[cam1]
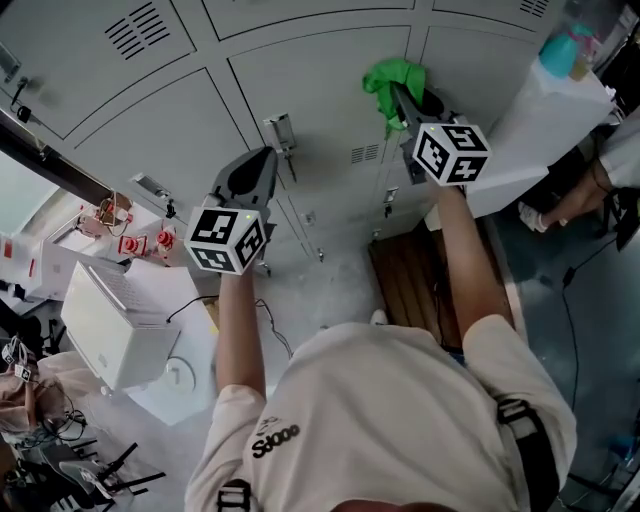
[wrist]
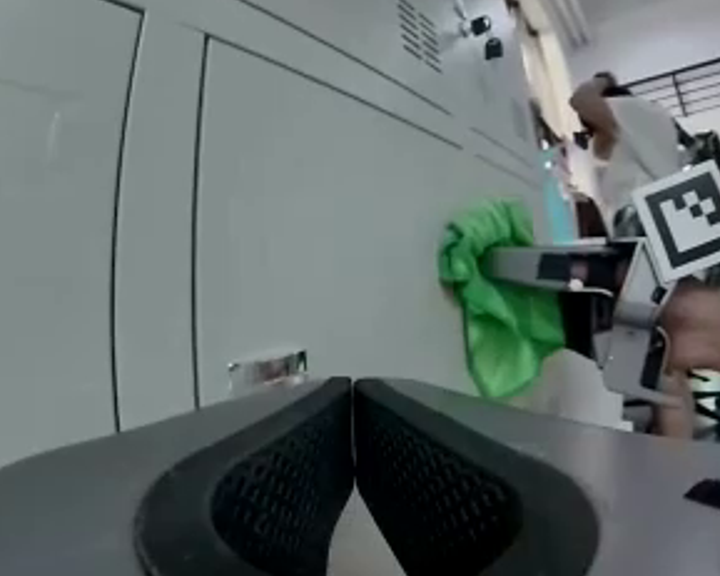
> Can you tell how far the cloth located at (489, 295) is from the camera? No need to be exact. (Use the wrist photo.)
31 cm
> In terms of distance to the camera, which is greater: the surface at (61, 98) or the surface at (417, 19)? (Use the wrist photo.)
the surface at (417, 19)
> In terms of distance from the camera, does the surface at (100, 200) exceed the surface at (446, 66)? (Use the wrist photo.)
nope
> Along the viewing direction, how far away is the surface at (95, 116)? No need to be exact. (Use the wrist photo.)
11 cm
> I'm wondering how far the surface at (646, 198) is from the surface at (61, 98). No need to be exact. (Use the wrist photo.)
32 cm
